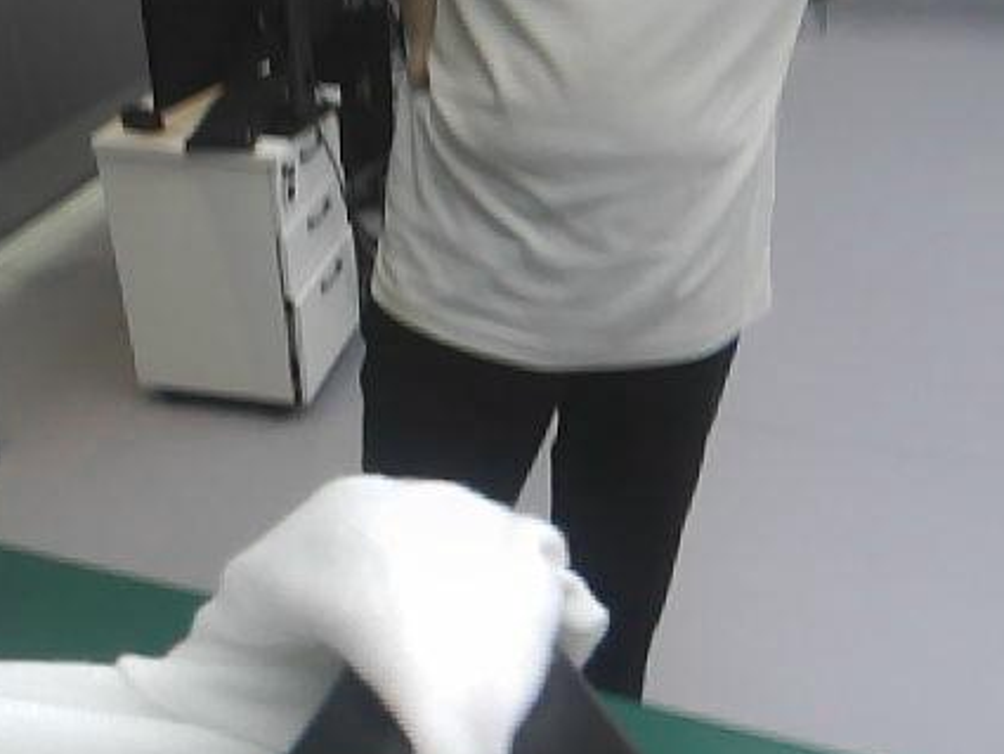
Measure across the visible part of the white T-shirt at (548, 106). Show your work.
Physical span ≈ 33.7 cm
Edges: (415, 94), (772, 127)
Span in the image = sqrt((772 - 415)^2 + (127 - 94)^2) = 359 px
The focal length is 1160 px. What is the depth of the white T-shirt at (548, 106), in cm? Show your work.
Distance from the camera = focal length * physical span / span in the image = 1160 * 33.7 / 359 = 108.9 cm
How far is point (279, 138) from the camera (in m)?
2.24
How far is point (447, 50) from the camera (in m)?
1.07
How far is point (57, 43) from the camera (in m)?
3.47
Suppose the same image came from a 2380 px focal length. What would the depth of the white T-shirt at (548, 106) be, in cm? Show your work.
Distance from the camera = focal length * physical span / span in the image = 2380 * 33.7 / 359 = 223.4 cm
